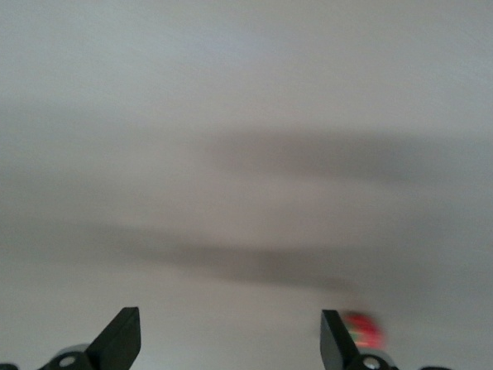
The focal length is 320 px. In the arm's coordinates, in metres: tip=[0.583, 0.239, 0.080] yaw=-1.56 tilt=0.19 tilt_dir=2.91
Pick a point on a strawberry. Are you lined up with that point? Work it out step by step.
Strawberry: at (365, 329)
Going straight down, the gripper lands at: (244, 240)
Gap right in the picture ≈ 0.096 m
Gap up in the picture ≈ -0.072 m
Picture right, in the arm's axes = (cos(yaw), sin(yaw)) = (cos(-1.56), sin(-1.56)) = (0.011, -1.000)
Picture up, in the arm's axes = (-sin(yaw), cos(yaw)) = (1.000, 0.011)
Move = gap right × picture right + gap up × picture up = 0.096 × (0.011, -1.000) + (-0.072) × (1.000, 0.011) = (-0.071, -0.097) m
Goal = tip + move = (0.583, 0.239) + (-0.071, -0.097) = (0.512, 0.142) m
Length of the move = √((-0.071)² + (-0.097)²) = 0.120 m
Lined up (within 0.02 m)? 0.120 ≥ 0.02, so no
